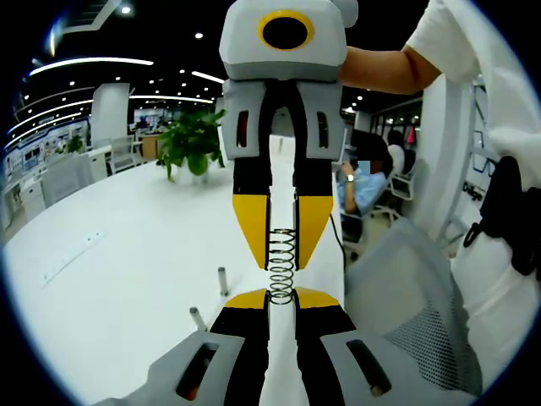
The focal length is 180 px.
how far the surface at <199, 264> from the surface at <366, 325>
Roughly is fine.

321 mm.

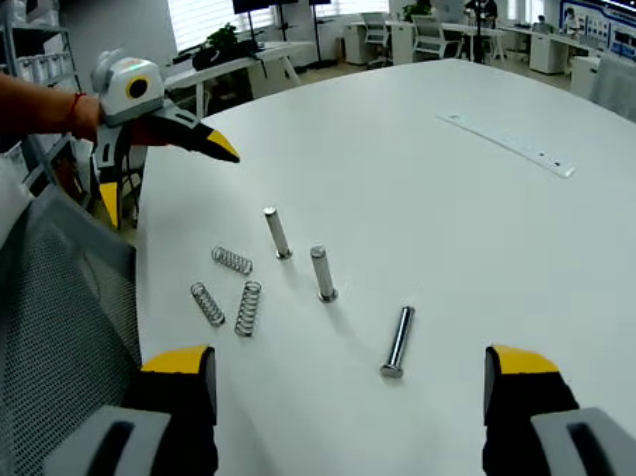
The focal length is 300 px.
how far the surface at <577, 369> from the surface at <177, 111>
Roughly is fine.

498 mm.

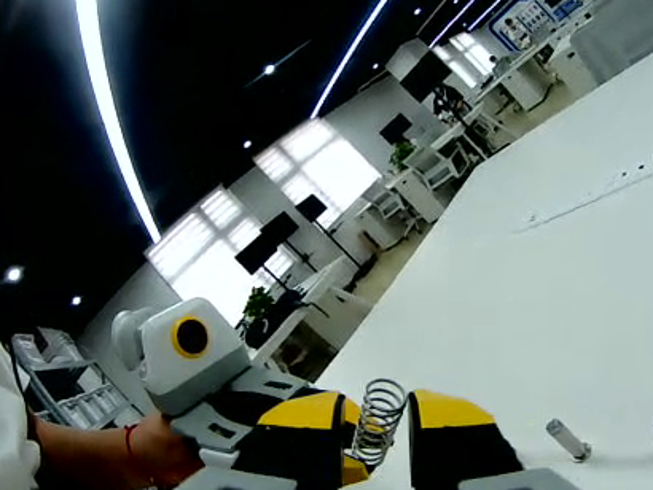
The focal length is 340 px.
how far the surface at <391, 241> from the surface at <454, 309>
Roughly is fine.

4455 mm.

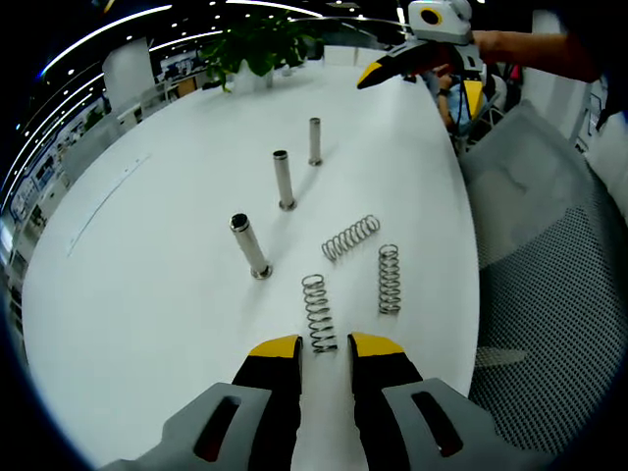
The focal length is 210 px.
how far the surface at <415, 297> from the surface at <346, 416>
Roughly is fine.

100 mm.

